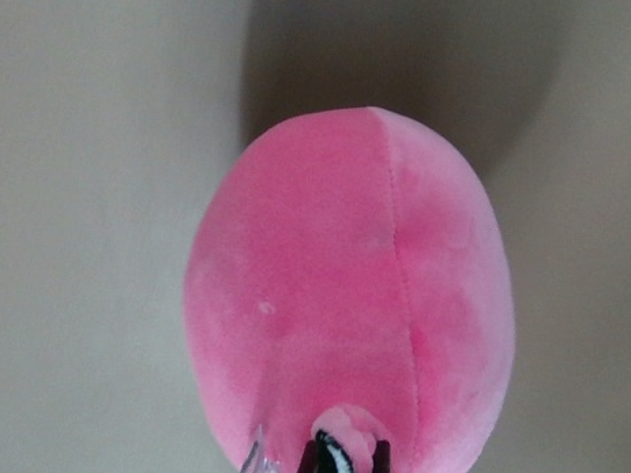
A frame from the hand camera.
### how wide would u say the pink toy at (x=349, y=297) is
4.6 in

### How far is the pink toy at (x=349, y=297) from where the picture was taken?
6.4 in

